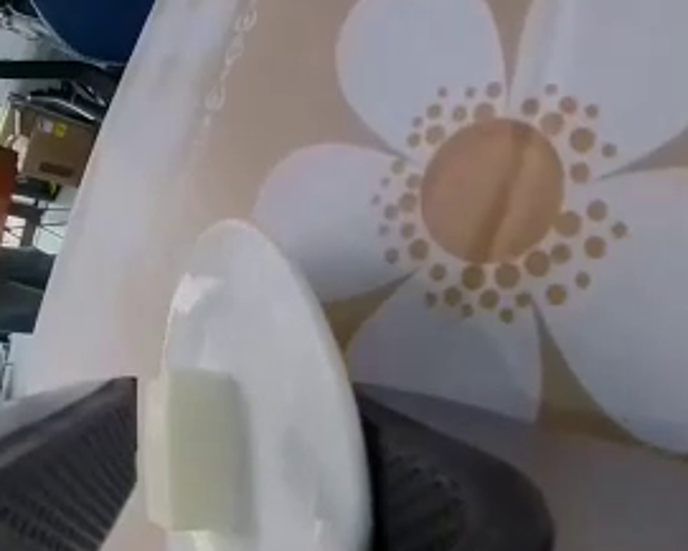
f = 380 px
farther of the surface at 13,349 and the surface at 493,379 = the surface at 13,349
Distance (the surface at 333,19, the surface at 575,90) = 98 millimetres
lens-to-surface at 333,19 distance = 139 millimetres
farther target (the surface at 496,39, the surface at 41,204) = the surface at 41,204
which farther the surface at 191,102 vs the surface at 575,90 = the surface at 191,102
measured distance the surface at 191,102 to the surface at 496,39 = 167 millimetres
